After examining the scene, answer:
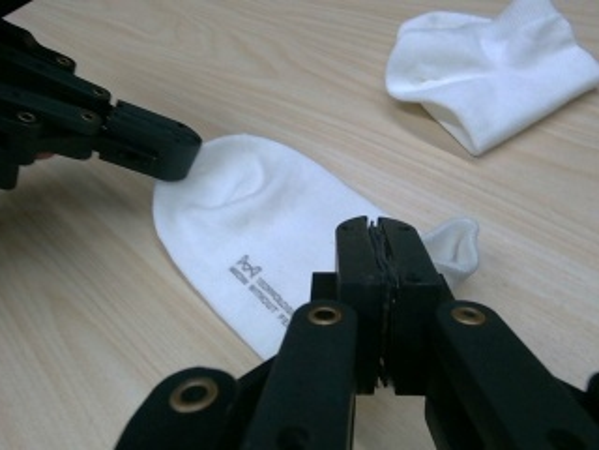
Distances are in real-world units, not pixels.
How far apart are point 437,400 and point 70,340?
0.17 meters

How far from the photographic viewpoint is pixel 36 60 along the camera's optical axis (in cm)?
18.5

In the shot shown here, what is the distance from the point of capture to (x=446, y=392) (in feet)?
0.21

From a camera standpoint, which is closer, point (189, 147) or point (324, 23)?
point (189, 147)

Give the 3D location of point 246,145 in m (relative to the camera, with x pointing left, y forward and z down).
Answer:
(0.026, 0.207, -0.040)

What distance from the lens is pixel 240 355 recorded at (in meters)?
0.16

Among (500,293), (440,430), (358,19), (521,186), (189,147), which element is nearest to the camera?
(440,430)

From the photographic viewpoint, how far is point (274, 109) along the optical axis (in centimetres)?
23.7

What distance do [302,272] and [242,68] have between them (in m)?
0.16

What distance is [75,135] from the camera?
17.0cm

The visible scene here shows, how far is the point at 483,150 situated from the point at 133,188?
0.18 metres

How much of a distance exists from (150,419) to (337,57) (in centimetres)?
24.1

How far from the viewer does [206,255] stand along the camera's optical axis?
18.7 centimetres

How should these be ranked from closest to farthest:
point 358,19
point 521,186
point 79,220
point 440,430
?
point 440,430, point 521,186, point 79,220, point 358,19

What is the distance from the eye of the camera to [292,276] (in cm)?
17.2

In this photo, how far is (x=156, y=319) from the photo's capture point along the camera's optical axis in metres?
0.18

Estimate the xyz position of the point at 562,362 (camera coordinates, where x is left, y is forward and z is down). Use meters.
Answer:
(-0.090, 0.130, 0.047)

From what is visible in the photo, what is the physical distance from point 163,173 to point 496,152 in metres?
0.16

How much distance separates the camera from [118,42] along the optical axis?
0.32m

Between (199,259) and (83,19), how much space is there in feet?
0.94

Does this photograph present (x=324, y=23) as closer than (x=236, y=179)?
No

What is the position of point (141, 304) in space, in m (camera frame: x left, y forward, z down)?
(0.068, 0.183, 0.035)

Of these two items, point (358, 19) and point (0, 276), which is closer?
point (0, 276)
